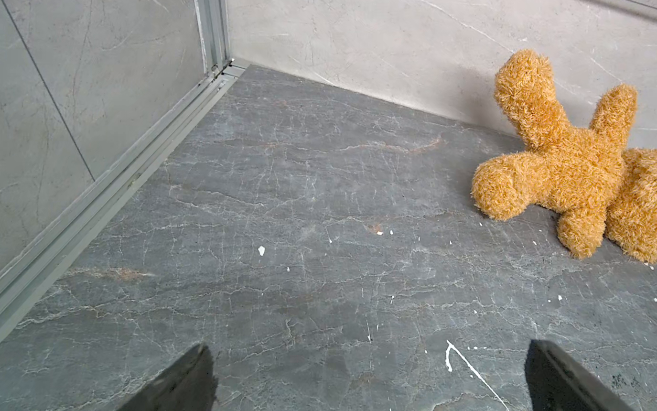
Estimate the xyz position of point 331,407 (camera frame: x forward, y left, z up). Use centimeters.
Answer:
(25.7, -0.5, -14.4)

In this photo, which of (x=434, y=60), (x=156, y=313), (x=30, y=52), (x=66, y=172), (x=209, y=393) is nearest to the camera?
(x=209, y=393)

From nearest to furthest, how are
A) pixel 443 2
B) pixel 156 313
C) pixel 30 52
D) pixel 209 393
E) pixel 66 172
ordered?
pixel 209 393 < pixel 156 313 < pixel 30 52 < pixel 66 172 < pixel 443 2

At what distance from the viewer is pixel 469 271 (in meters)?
0.34

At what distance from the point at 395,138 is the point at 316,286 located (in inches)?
10.16

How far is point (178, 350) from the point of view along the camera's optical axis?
0.28 m

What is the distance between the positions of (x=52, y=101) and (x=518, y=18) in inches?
22.97

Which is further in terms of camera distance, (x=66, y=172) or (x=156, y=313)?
(x=66, y=172)

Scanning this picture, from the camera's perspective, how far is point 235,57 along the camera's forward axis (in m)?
0.60

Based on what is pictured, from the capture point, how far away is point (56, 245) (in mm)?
334

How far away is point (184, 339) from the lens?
28.3cm

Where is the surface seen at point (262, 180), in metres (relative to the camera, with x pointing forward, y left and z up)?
(0.398, 0.075, 0.030)

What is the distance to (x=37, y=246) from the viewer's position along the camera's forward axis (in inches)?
14.89

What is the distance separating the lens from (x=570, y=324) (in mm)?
308

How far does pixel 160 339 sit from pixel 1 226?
0.20 meters

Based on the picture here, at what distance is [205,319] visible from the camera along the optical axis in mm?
293

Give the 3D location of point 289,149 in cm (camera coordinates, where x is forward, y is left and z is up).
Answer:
(43.9, 4.8, 7.2)

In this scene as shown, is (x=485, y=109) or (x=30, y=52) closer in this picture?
(x=30, y=52)

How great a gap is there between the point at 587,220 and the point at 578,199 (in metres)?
0.03

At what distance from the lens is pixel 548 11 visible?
0.41m

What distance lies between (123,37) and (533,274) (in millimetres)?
548

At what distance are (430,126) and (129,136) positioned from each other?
17.13 inches

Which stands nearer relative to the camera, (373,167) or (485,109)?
(373,167)
